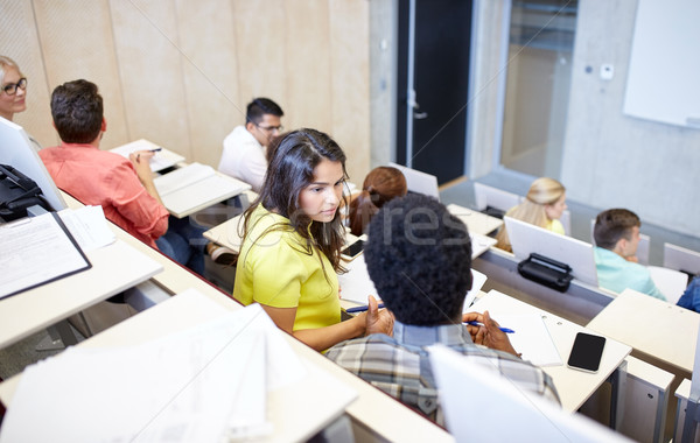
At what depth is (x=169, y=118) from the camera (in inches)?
156

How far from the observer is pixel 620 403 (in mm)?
1810

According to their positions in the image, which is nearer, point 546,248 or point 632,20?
point 546,248

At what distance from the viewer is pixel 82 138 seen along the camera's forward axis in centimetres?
241

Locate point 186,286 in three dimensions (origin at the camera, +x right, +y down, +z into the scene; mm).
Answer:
(-344, 136, 1198)

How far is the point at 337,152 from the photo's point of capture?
1.79m

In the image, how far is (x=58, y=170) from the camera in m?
2.35

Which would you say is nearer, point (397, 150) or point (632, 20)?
point (632, 20)

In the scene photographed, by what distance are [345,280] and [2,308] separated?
4.38 feet

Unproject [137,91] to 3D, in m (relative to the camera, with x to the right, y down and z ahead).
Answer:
(-1.39, -0.85, 3.72)

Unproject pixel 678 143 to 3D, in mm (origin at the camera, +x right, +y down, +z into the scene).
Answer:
(2683, -634, 4672)

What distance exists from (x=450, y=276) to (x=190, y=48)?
10.9 ft

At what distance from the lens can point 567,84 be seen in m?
5.30

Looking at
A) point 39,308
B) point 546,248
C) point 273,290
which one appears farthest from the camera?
point 546,248

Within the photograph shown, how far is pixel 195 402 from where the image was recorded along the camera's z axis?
0.81 metres

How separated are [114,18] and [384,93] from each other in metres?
2.43

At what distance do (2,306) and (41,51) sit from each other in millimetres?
2663

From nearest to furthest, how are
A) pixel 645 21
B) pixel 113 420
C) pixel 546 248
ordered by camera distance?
pixel 113 420, pixel 546 248, pixel 645 21

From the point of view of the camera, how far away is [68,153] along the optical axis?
2.37 m

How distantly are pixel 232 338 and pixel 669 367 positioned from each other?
171 centimetres

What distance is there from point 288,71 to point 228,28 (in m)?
0.64

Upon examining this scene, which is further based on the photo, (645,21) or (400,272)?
(645,21)

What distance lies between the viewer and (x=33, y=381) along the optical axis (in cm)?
87
